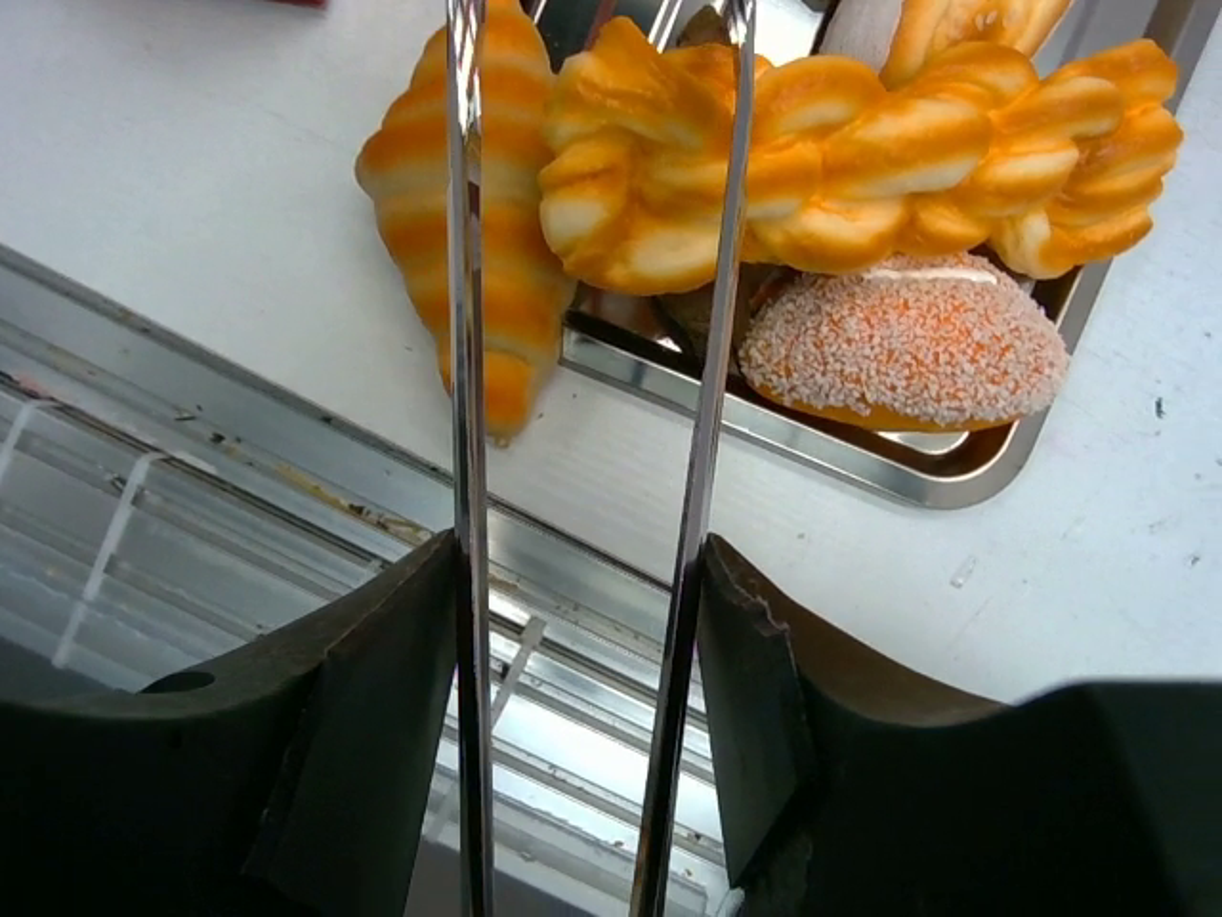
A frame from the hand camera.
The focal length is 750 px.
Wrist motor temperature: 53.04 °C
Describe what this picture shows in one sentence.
A gripper holding metal tongs is positioned over several bread items, some of them on a silver tray, on a white surface.

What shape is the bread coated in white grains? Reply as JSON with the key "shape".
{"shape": "oval"}

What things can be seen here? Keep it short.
Breads, a metal tray, metal tongs, black gripper fingers

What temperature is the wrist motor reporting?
The wrist motor is reporting 53.04 °C.

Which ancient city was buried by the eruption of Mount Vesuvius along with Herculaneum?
Pompeii

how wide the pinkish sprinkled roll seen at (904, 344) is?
about 6cm

